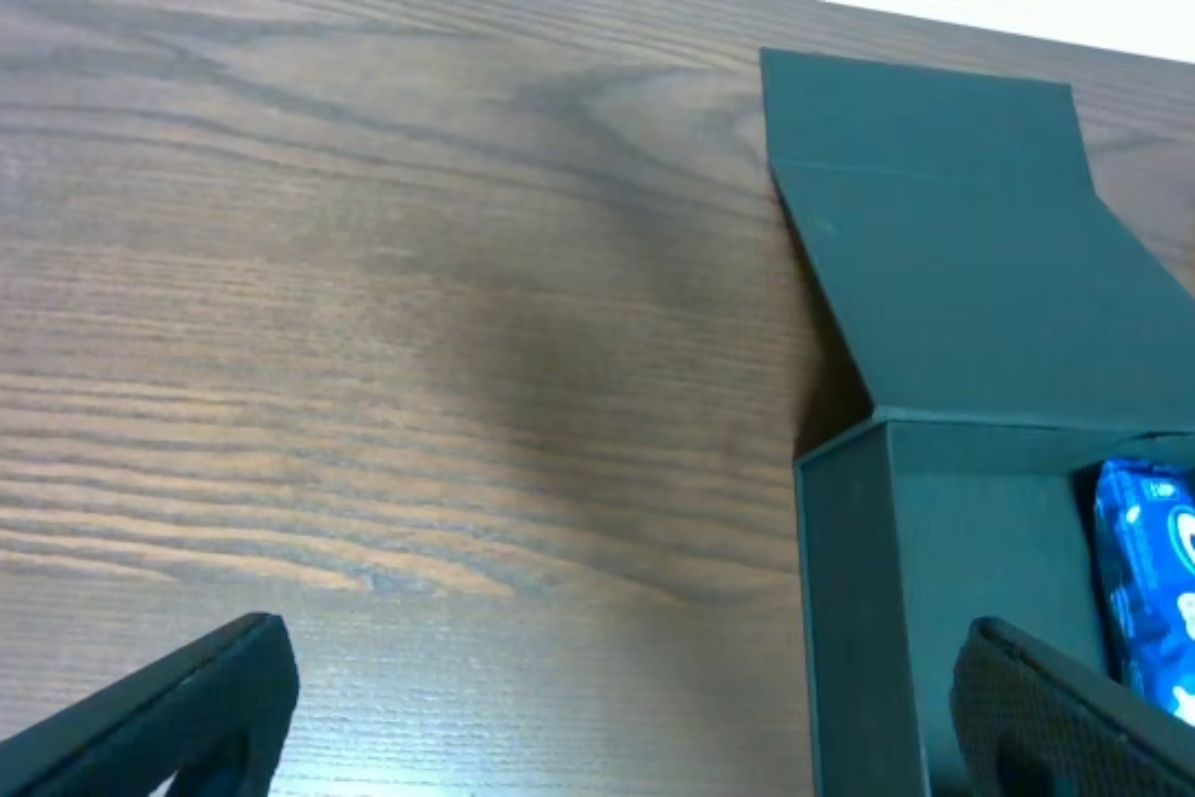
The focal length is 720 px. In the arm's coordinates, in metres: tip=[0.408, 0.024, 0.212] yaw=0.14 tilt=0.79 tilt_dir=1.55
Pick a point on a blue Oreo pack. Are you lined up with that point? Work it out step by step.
Blue Oreo pack: at (1171, 634)
Spot straight below the gripper: (527, 642)
Gap right in the picture ≈ 0.269 m
Gap up in the picture ≈ 0.005 m
Picture right, in the arm's axes = (cos(yaw), sin(yaw)) = (cos(0.14), sin(0.14)) = (0.990, 0.140)
Picture up, in the arm's axes = (-sin(yaw), cos(yaw)) = (-0.140, 0.990)
Move = gap right × picture right + gap up × picture up = 0.269 × (0.990, 0.140) + 0.005 × (-0.140, 0.990) = (0.266, 0.043) m
New position = tip + move = (0.408, 0.024) + (0.266, 0.043) = (0.674, 0.067) m
Length of the move = √(0.266² + 0.043²) = 0.269 m
Lined up (within 0.02 m)? 0.269 ≥ 0.02, so no
